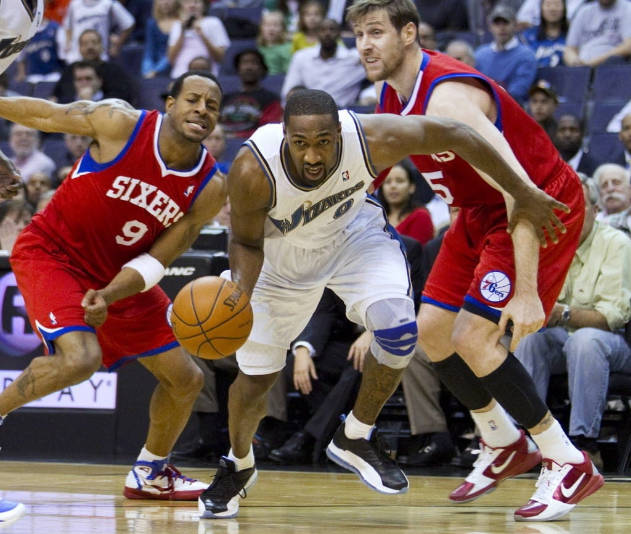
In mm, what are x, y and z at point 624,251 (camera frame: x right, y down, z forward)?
(1928, -94, 12031)

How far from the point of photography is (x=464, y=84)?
8.17m

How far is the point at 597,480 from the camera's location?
8.11m

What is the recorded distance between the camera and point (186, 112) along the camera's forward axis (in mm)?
8922

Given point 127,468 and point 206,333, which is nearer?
point 206,333

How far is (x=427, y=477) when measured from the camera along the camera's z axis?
1123 cm

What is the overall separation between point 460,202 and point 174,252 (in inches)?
55.6

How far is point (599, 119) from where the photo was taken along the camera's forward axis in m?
17.9

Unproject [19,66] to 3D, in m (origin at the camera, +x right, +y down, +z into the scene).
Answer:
(-3.90, -2.64, 25.39)

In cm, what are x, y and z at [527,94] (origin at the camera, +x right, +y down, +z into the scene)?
(202, -165, 1842)

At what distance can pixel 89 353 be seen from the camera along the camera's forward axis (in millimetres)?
8219

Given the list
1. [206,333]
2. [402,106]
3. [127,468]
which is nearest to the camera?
[206,333]

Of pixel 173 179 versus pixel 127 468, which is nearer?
pixel 173 179

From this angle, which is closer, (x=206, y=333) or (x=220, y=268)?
(x=206, y=333)

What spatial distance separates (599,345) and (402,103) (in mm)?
3340

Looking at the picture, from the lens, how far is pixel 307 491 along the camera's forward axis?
31.9ft

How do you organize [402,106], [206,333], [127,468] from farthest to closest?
[127,468] → [402,106] → [206,333]

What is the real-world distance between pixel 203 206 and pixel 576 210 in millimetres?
1868

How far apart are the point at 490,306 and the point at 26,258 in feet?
7.30

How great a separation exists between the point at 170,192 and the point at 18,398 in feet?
4.52

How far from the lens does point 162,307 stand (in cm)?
945

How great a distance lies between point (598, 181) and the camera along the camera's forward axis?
1439 cm

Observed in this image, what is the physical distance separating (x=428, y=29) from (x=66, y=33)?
7.11 meters
